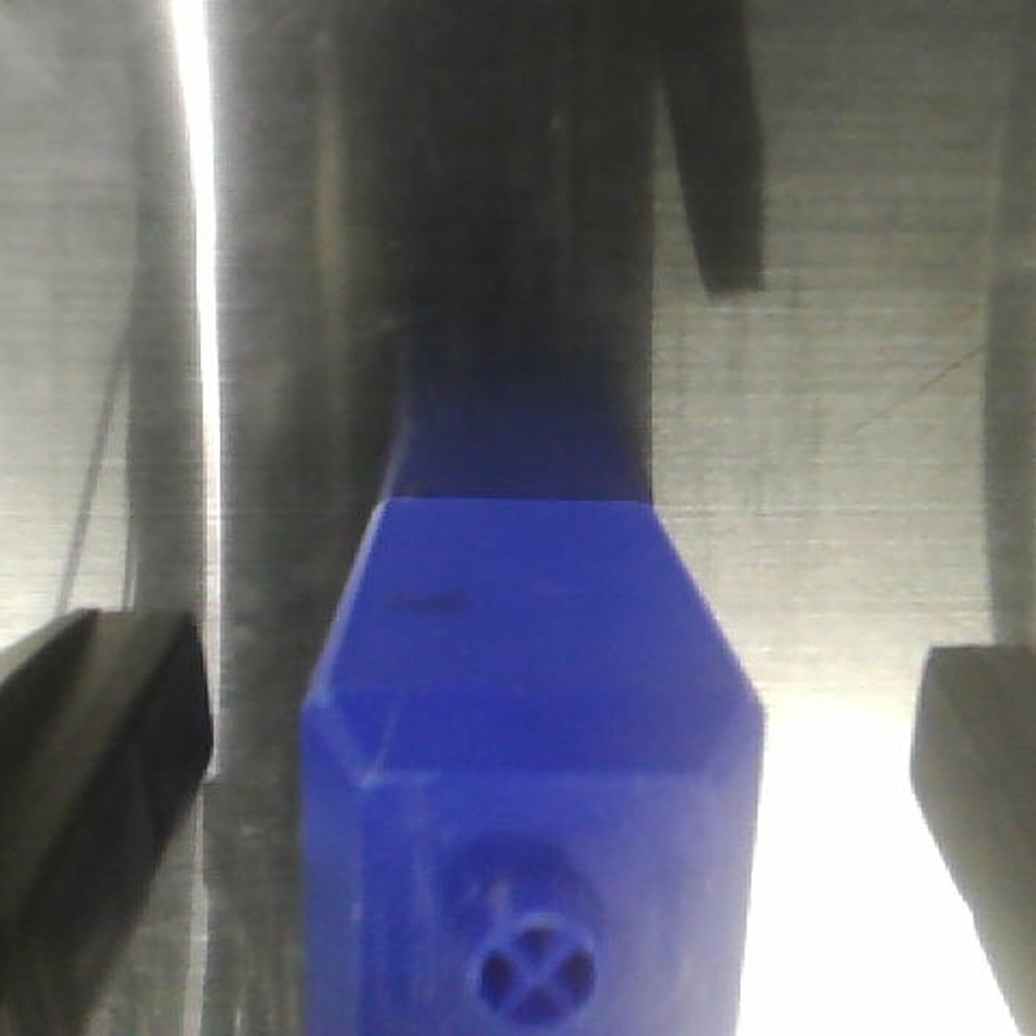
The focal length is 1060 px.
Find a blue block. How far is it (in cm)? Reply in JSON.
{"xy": [534, 713], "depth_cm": 10.1}
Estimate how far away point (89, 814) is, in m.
0.082
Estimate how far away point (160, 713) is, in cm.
9.8
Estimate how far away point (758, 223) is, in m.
0.155
